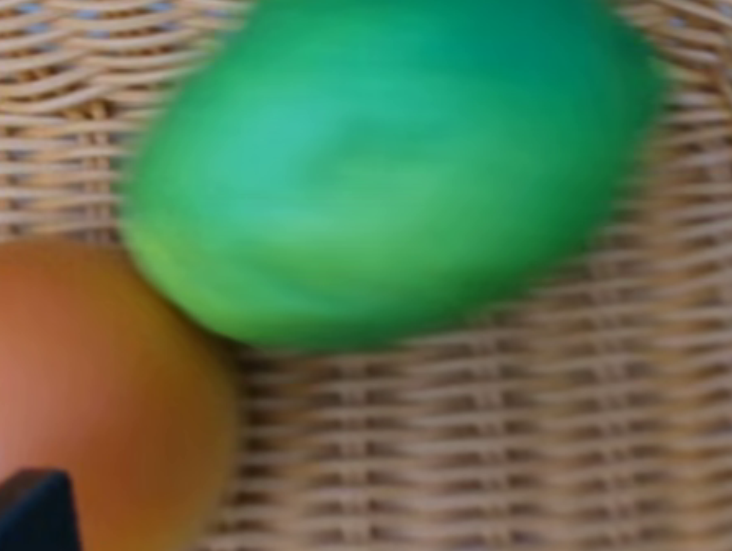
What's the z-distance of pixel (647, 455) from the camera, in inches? Depth: 7.6 inches.
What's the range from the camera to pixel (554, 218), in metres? It's about 0.146 metres away.
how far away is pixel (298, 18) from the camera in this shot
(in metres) 0.152 metres, roughly.
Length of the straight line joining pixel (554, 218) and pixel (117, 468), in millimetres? My estimate is 78 millimetres.
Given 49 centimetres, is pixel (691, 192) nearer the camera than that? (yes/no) Yes
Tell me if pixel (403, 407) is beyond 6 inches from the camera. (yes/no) Yes
